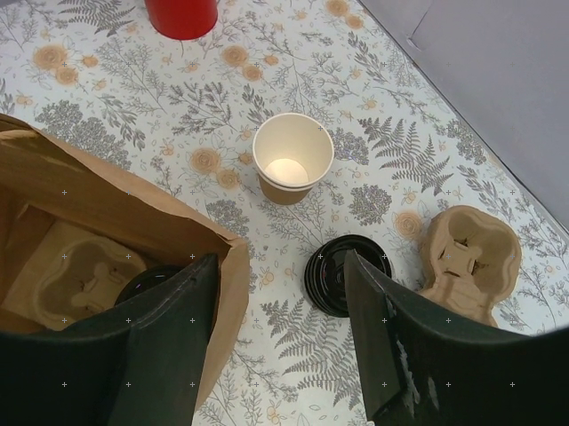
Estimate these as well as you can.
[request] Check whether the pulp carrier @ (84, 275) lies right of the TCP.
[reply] no
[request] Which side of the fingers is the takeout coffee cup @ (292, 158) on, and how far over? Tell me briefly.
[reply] 1.1 centimeters to the right or so.
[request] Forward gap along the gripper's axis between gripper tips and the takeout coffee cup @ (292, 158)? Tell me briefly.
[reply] 27.3 centimeters or so.
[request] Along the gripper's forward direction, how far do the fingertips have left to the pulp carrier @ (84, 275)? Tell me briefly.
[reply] Around 12.2 centimeters forward.
